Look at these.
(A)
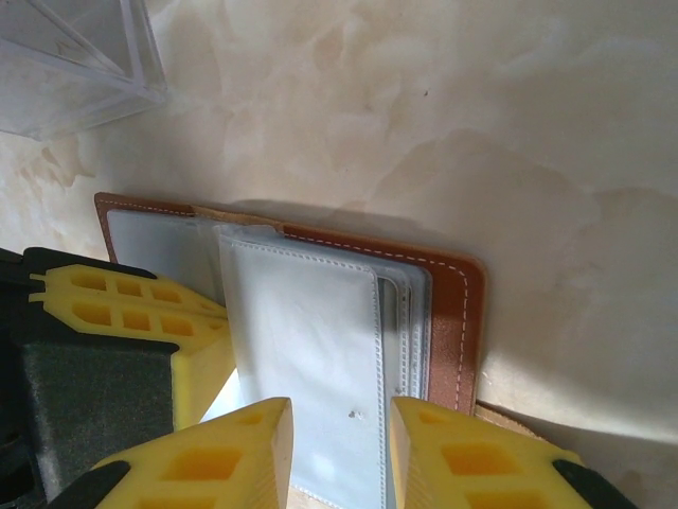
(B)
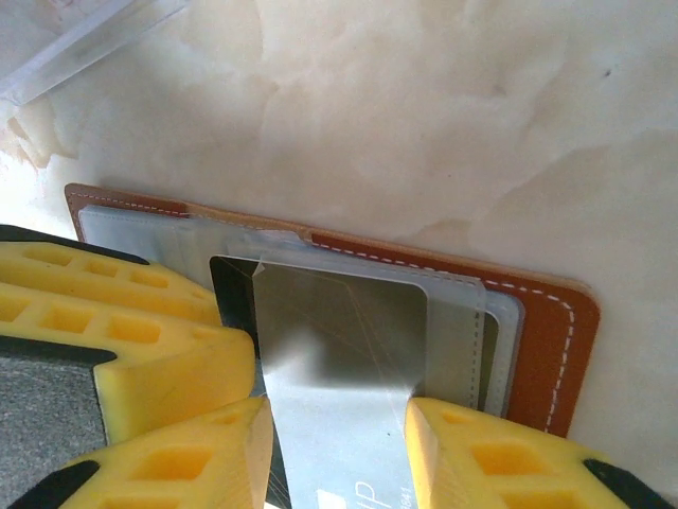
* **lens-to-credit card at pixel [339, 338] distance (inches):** 3.7
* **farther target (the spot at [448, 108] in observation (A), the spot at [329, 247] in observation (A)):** spot at [329, 247] in observation (A)
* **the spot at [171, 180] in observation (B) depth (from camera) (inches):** 4.7
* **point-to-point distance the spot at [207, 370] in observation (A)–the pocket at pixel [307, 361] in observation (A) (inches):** 1.2
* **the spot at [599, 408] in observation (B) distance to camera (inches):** 3.0
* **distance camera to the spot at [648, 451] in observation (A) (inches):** 3.5
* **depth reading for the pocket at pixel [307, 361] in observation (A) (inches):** 4.9
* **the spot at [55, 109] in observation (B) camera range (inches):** 5.5
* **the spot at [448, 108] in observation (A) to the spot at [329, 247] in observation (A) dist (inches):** 1.8
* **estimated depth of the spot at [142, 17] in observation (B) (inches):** 4.0
